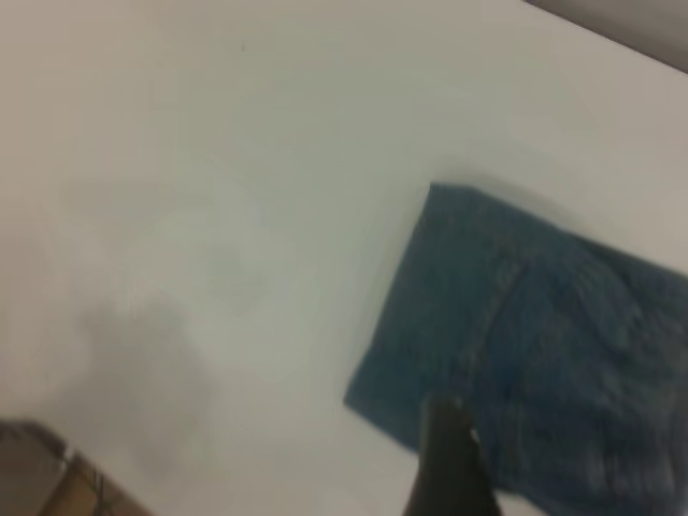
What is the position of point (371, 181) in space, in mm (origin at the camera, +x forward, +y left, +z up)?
(580, -29, 74)

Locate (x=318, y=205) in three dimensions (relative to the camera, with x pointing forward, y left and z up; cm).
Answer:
(58.4, 1.8, 5.2)

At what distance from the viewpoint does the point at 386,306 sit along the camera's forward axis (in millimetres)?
545

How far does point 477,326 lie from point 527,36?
273 mm

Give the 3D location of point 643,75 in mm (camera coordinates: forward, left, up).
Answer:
(557, -257, 159)

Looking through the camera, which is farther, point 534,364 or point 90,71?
point 90,71

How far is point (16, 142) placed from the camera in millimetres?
663

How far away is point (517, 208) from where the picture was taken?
0.539 metres

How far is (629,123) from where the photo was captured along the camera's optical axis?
0.549 meters

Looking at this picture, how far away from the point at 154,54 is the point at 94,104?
78 mm

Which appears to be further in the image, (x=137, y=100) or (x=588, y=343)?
(x=137, y=100)

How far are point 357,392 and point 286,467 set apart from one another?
83mm

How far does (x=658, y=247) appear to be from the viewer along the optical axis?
1.697ft

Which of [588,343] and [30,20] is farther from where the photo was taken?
[30,20]

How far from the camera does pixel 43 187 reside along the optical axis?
0.644m

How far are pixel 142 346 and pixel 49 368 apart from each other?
3.53 inches

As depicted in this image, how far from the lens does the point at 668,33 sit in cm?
57.4

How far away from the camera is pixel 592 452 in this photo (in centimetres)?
47.6

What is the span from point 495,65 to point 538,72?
0.038m

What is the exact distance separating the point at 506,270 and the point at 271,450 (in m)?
0.240

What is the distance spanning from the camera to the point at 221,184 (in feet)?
1.993
